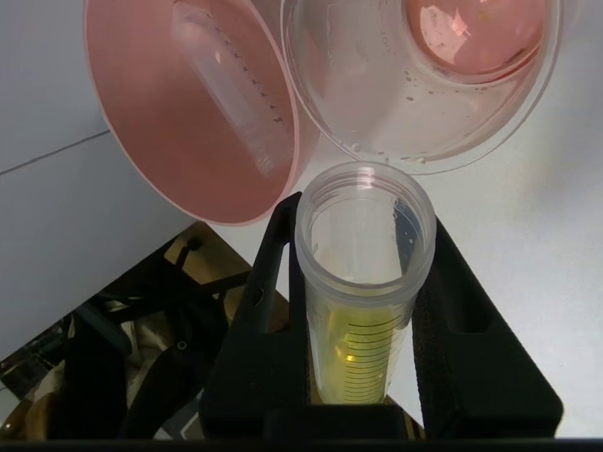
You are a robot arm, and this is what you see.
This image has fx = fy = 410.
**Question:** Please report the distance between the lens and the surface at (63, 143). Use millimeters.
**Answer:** 388 mm.

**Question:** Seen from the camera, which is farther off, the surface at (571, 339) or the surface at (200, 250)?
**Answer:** The surface at (200, 250).

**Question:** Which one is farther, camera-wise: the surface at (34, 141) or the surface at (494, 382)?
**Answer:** The surface at (34, 141).

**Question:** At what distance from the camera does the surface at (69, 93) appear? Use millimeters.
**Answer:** 348 mm.

